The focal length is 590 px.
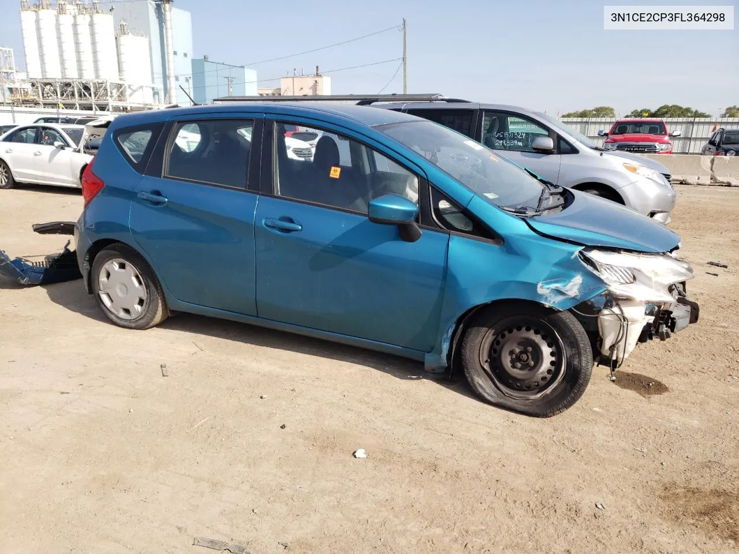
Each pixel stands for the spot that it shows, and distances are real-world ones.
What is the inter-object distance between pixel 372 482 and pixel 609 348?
1.64 meters

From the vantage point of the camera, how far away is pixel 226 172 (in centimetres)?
439

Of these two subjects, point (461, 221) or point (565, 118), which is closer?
point (461, 221)

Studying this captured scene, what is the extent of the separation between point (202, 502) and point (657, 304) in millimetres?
2783

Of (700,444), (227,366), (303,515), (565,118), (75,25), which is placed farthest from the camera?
(75,25)

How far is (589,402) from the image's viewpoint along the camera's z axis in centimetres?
387

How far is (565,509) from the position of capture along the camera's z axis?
9.36 feet

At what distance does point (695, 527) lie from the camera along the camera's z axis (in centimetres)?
274

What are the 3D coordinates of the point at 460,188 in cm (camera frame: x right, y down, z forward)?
(57, -55, 372)

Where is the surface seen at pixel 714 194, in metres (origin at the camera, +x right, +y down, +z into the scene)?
(8.93, -2.15, 15.32)

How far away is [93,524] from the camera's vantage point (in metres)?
2.74

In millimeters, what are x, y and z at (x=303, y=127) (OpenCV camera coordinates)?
(-467, -1057, 4176)

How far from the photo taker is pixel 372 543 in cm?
262

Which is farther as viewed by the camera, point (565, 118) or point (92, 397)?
point (565, 118)

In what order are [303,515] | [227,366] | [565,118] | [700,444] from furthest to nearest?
[565,118], [227,366], [700,444], [303,515]

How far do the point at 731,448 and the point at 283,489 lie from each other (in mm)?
2525

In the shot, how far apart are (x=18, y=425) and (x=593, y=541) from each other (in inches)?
128

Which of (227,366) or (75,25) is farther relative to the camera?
(75,25)

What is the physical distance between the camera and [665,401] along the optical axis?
3.91 meters

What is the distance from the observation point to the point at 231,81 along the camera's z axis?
7756 cm

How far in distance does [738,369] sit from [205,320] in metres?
4.31

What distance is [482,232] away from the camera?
11.9ft

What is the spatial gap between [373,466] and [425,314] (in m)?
1.04
